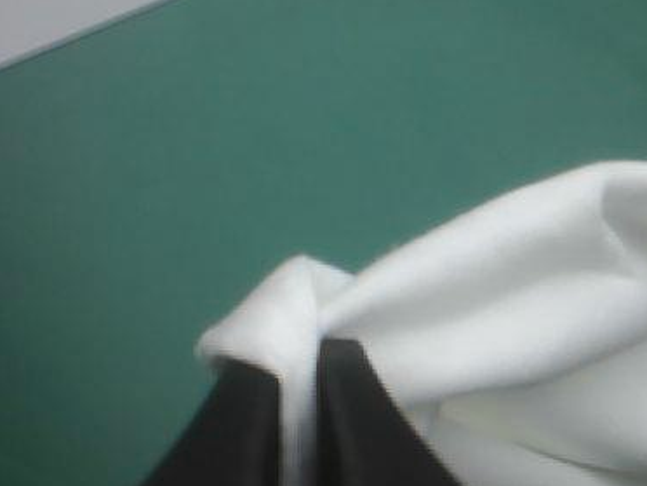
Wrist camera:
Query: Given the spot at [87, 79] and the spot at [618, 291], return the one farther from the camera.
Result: Looks like the spot at [87, 79].
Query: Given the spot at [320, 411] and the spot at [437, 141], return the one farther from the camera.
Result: Looks like the spot at [437, 141].
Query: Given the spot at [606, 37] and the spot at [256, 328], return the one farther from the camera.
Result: Looks like the spot at [606, 37].
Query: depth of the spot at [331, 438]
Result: Looks like 9.4 centimeters.
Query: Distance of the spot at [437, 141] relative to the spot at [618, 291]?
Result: 37.0 centimeters
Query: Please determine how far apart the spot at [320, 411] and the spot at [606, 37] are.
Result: They're about 52.7 centimeters apart.
